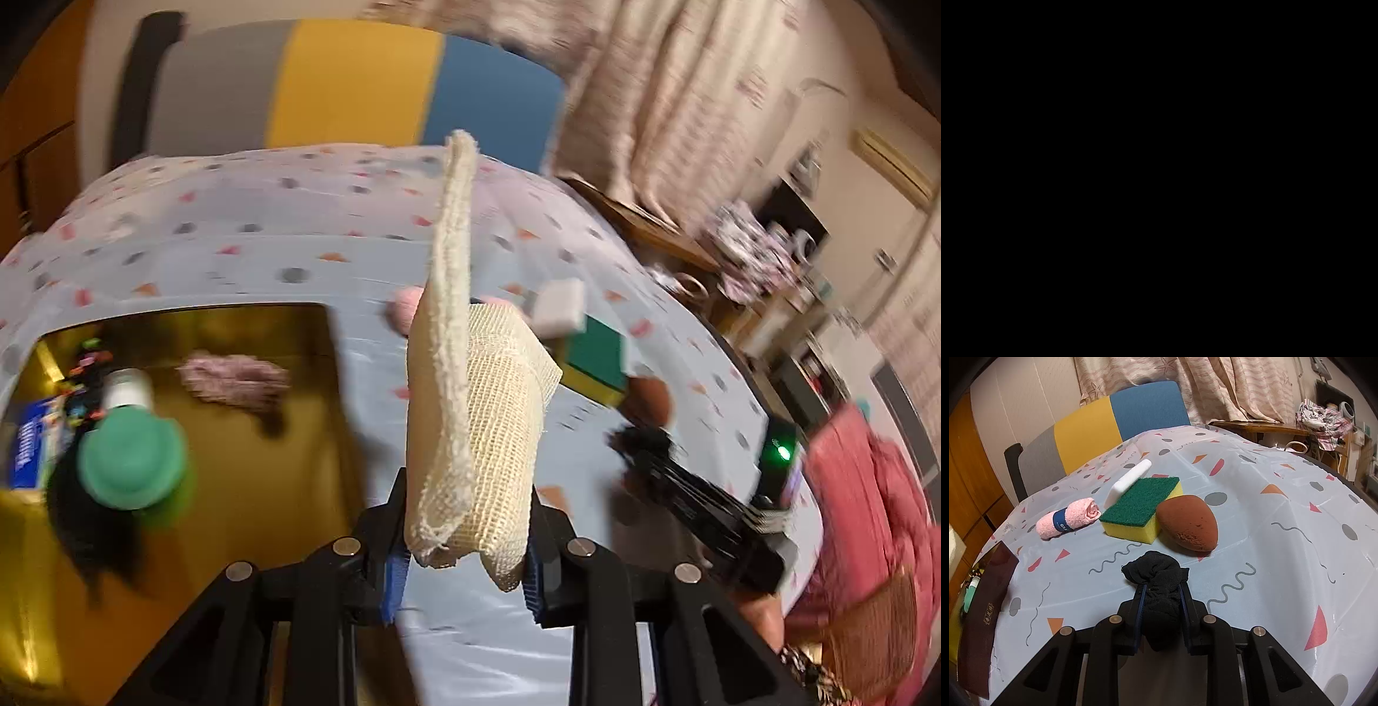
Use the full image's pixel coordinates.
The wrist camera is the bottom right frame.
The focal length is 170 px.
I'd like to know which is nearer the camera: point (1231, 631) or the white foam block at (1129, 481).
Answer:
Point (1231, 631).
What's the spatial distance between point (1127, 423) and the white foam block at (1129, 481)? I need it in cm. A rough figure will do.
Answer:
72 cm.
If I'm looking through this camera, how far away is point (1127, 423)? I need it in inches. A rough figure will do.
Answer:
27 in.
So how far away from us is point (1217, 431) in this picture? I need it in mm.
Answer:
563 mm.
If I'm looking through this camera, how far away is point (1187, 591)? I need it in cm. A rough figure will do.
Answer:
10 cm.
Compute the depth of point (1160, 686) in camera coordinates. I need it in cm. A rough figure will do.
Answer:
8 cm.
